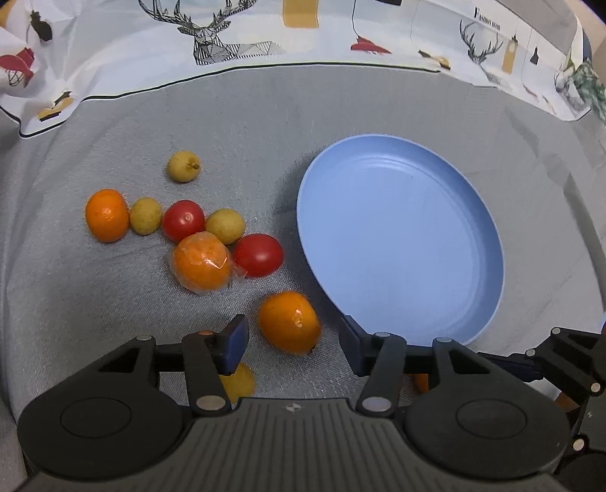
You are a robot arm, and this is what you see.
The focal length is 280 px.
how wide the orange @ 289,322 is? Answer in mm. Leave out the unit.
35
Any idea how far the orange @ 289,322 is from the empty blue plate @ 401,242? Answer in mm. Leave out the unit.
125
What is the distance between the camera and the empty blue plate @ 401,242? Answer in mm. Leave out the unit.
228
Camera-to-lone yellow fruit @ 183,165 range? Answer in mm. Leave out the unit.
203
